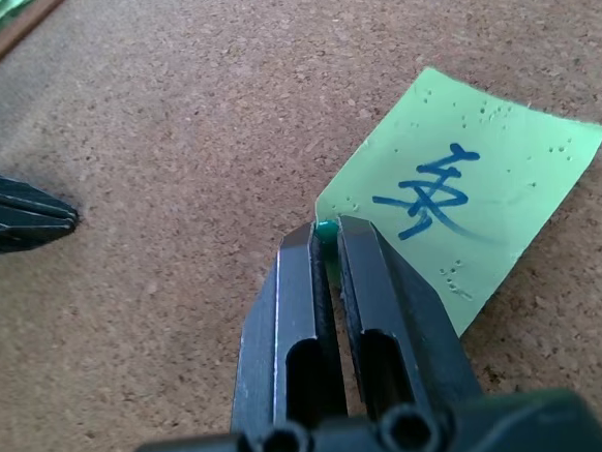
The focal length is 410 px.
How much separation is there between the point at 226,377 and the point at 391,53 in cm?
11.6

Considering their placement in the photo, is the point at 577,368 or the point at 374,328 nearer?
the point at 374,328

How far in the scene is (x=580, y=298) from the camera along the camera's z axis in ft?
0.308

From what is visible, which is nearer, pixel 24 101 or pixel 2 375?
pixel 2 375

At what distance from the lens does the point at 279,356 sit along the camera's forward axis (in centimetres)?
6.3

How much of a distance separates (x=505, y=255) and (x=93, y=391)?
11.7 cm

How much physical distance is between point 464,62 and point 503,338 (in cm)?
8.7

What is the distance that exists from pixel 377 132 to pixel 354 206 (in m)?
0.026

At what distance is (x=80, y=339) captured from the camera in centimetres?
12.3

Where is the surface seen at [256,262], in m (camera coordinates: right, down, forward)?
(-0.013, 0.010, 0.119)

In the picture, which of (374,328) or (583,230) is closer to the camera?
(374,328)

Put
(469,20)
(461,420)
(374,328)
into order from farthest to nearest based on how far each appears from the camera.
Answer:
(469,20) > (374,328) > (461,420)

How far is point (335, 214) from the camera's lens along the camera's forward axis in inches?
4.65

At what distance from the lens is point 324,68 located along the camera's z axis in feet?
0.475

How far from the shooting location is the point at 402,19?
0.146 m

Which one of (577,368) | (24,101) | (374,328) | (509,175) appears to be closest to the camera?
(374,328)

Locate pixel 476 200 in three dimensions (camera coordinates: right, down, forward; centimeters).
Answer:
(4.6, -0.7, 10.9)

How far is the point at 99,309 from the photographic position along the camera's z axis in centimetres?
12.6

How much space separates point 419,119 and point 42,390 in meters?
0.140

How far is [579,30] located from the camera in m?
0.125

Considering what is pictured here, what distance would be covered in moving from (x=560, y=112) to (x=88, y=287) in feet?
0.498

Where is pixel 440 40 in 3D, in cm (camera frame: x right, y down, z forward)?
(4.7, -6.3, 13.7)

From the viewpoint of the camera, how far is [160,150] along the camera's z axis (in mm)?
149
